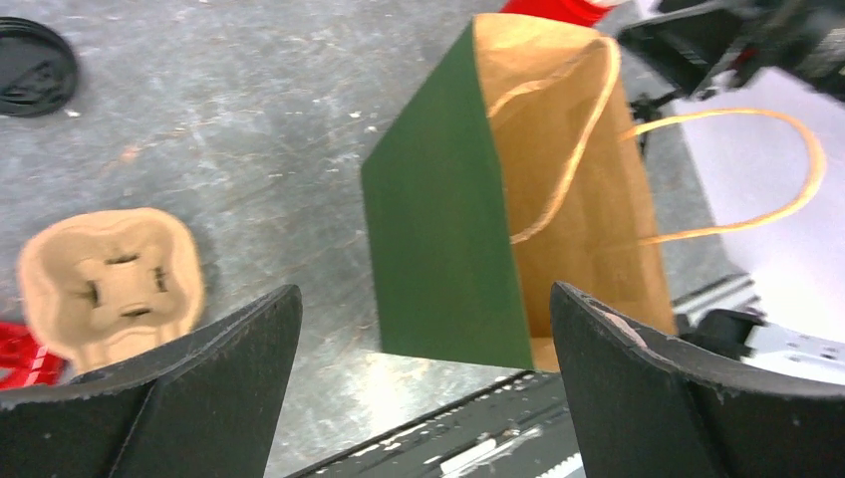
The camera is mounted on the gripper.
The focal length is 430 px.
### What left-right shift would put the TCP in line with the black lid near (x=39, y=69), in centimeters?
Left by 34.4 centimeters.

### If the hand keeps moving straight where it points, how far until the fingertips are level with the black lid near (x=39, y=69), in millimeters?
282 millimeters.

